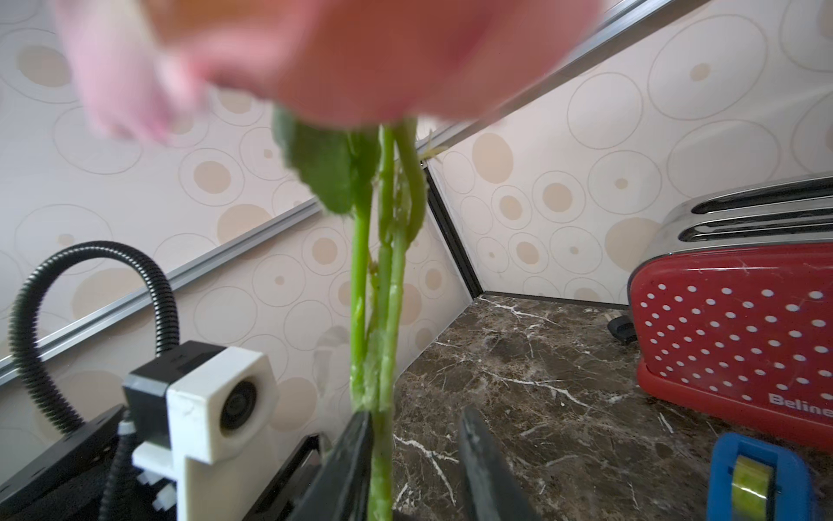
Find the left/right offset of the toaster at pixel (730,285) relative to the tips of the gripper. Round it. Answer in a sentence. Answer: The left/right displacement of the toaster at pixel (730,285) relative to the tool tip is 28 centimeters right.
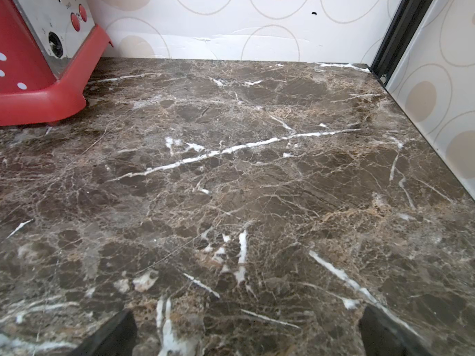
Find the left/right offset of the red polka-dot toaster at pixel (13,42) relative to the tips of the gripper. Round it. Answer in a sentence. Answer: The left/right displacement of the red polka-dot toaster at pixel (13,42) relative to the tool tip is 19 centimeters left.
